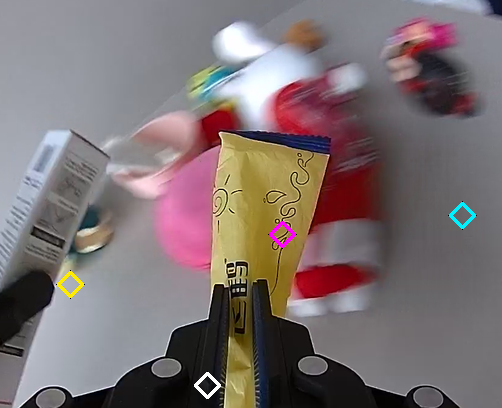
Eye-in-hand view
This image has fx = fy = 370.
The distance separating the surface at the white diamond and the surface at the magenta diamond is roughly 68 mm.
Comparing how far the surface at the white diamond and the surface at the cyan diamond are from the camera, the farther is the surface at the cyan diamond.
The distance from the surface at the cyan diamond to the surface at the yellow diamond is 377 mm.
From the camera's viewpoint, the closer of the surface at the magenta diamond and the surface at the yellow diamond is the surface at the magenta diamond.
